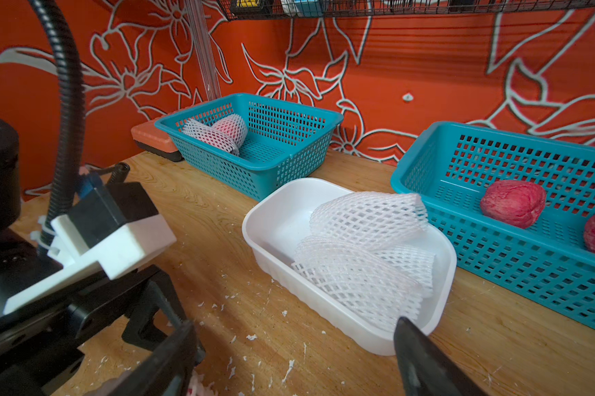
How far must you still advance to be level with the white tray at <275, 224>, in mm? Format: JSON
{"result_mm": 253}

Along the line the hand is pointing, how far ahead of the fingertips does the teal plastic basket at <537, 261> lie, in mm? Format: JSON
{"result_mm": 127}

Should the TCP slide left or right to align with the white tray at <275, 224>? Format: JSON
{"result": "left"}

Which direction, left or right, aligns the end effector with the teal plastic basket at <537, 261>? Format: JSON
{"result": "right"}

